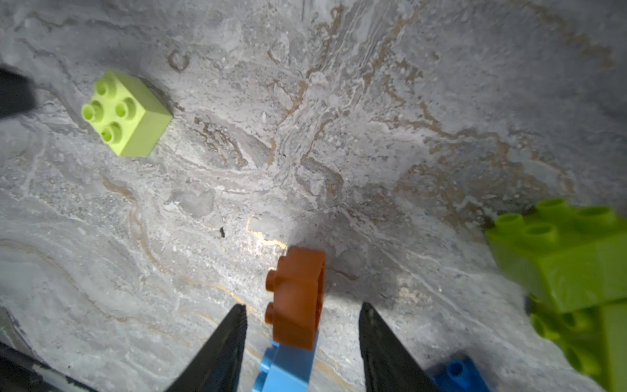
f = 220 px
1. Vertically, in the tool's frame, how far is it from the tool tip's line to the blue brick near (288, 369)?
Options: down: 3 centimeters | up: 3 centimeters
down: 3 centimeters
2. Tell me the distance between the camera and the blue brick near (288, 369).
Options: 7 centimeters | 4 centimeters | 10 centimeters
10 centimeters
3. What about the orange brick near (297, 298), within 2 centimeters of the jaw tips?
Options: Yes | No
Yes
